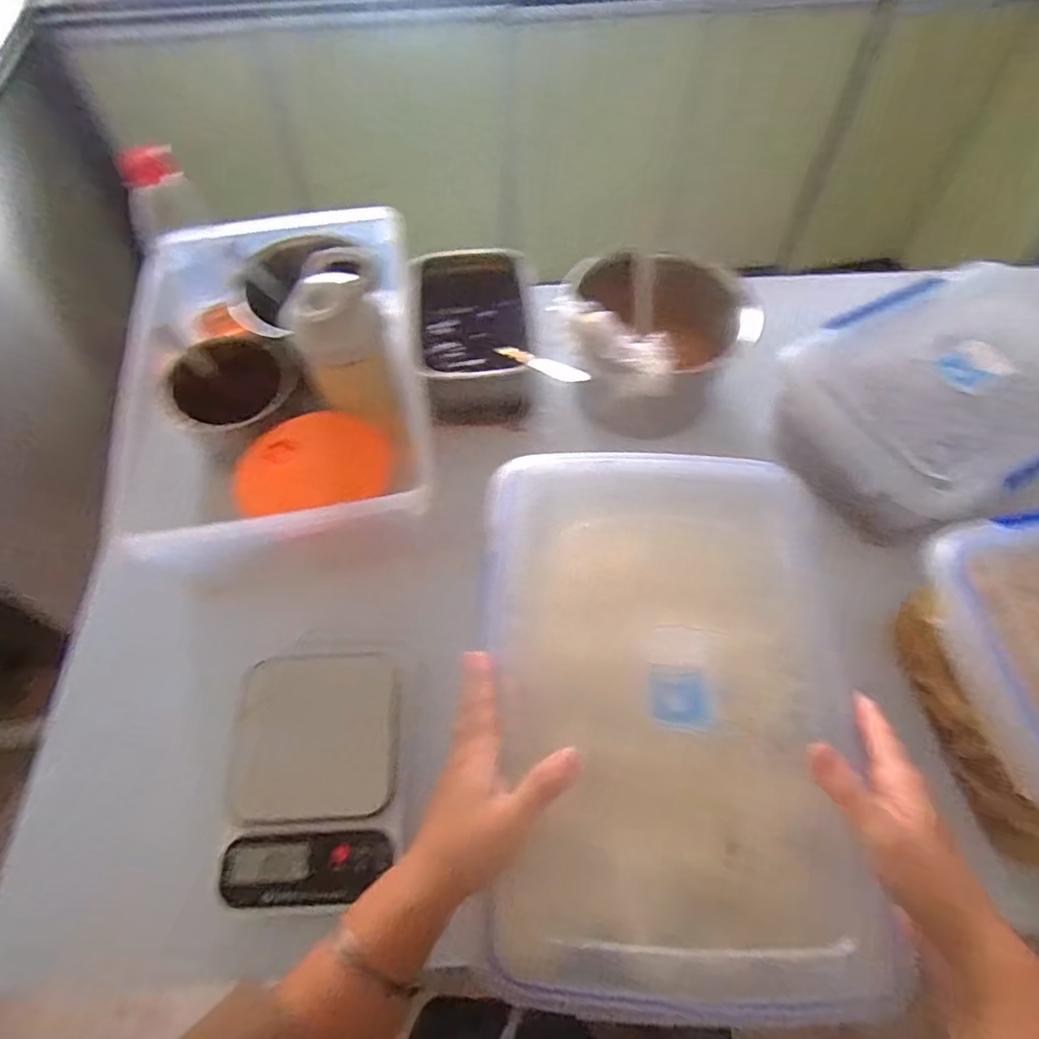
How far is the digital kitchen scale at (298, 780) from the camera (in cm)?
48.0
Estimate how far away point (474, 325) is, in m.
0.65
